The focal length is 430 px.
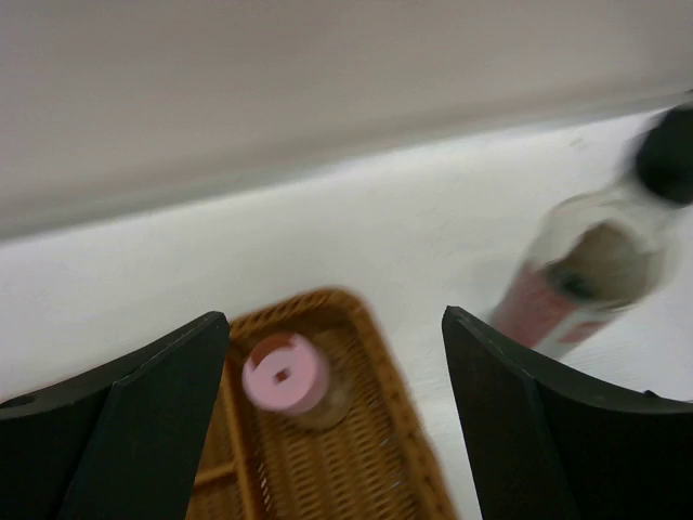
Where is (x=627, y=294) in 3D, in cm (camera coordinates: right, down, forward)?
(13.8, 1.5, 20.9)

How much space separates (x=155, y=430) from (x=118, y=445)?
0.015 metres

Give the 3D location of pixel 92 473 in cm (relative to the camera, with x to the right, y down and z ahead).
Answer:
(-4.4, 3.6, 7.2)

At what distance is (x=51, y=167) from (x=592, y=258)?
0.495 meters

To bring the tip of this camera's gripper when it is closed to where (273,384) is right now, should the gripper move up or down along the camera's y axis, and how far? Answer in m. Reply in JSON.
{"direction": "down", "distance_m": 0.055}

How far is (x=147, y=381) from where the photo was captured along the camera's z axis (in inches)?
3.59

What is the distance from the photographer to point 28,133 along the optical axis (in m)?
0.393

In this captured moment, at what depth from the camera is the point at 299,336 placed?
380 mm

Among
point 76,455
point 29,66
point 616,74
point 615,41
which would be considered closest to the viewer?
point 76,455

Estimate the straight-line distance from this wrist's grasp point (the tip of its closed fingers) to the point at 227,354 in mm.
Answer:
219

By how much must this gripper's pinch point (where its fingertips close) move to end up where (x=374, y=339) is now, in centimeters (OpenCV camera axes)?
(2.4, 3.8, 17.3)

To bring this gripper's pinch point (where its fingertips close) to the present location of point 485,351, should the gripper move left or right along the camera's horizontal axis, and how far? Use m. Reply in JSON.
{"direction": "right", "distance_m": 0.038}

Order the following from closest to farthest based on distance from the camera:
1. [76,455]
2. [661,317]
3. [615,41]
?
[76,455], [661,317], [615,41]

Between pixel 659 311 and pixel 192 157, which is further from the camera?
pixel 192 157

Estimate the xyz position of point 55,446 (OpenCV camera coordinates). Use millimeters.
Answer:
(-44, 27, 63)

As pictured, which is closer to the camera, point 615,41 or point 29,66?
point 29,66

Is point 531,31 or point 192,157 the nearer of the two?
point 531,31

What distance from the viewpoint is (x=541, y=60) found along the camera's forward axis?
0.403m

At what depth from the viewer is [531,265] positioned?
24.5 cm

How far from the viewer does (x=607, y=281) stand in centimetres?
21.0

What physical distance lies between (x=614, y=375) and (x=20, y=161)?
585 mm

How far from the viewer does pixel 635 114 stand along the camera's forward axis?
0.454 metres

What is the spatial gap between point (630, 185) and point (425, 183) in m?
0.292

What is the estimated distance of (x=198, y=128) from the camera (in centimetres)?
41.8

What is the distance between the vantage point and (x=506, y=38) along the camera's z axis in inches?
14.77

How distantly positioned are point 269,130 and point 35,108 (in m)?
0.205

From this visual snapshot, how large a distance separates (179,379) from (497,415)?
0.254ft
